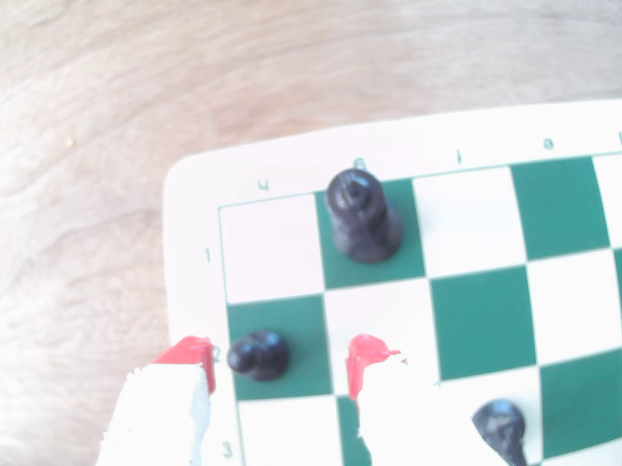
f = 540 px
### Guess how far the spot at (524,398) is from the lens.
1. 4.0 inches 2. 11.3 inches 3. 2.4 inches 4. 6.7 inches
4

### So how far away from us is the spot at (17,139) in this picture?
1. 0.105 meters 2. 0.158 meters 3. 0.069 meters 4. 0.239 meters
4

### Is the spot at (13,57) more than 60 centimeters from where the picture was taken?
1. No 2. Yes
1

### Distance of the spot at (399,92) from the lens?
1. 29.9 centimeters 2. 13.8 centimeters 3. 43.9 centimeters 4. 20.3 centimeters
4

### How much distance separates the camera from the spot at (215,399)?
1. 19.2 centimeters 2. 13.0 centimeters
1

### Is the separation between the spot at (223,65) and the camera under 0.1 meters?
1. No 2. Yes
1

